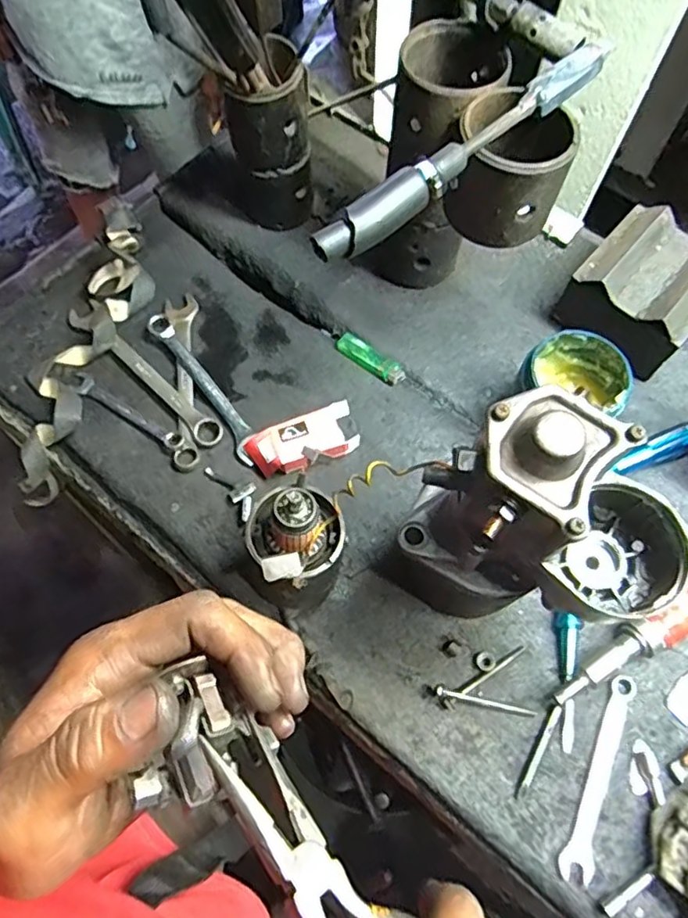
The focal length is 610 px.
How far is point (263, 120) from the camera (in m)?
0.59
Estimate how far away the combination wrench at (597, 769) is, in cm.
47.9
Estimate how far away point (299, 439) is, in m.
0.56
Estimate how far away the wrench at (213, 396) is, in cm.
61.9
